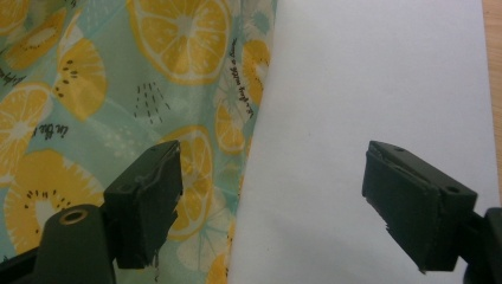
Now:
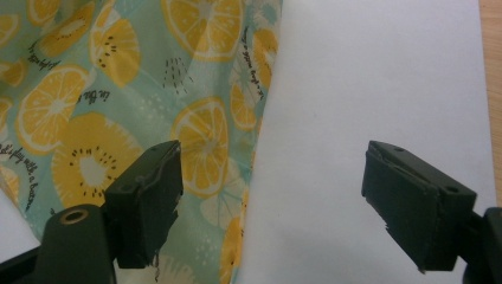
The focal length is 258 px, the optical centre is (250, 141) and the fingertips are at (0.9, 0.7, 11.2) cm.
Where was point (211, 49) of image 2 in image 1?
[191, 70]
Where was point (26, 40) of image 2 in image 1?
out of view
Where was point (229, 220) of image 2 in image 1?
[211, 259]
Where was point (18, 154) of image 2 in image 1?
out of view
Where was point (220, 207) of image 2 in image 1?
[202, 246]
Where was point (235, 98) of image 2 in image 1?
[220, 120]
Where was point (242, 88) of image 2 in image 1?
[228, 107]
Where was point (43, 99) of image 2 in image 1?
[3, 122]
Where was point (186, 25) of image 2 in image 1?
[162, 44]
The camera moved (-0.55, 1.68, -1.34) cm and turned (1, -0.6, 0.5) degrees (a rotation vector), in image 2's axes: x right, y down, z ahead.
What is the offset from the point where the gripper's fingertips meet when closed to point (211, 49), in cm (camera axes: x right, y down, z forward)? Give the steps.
In image 1: (191, 70)
Lens distortion: small
Corrected for the turn = (191, 70) rotated by (-1, 0.6, -0.5) degrees = (194, 75)
Disparity in y = 75 - 49 = 26 px
Pixels from centre = 75 - 141 = -66 px
Depth = (focal length · move down - pixels from centre · move ahead) / disparity = (258 · 1.68 - (-66) · (-1.34)) / 26 = (433.44 - 88.44) / 26 = 345 / 26 = 13.3 cm
Right of the camera = (x - centre x) · depth / focal length = (211 - 250) · 13.3 / 258 = -2.0 cm
Down from the camera = (y - centre y) · depth / focal length = (49 - 141) · 13.3 / 258 = -4.7 cm
From the fingertips = (right, down, depth) - fingertips = (-2.0, -4.7, 13.3) - (0.9, 0.7, 11.2) = (-2.9, -5.4, 2.1) cm
Would the fingertips close on that exact spot? no
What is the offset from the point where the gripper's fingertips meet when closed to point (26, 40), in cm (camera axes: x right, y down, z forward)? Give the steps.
In image 1: out of view, so can't triangulate
Estimated depth ≈ 16.1 cm
Right of the camera ≈ -14.1 cm
Down from the camera ≈ -6.4 cm
From the fingertips = (right, down, depth) - fingertips = (-14.1, -6.4, 16.1) - (0.9, 0.7, 11.2) = (-15.0, -7.1, 4.9) cm
Would the fingertips close on that exact spot? no
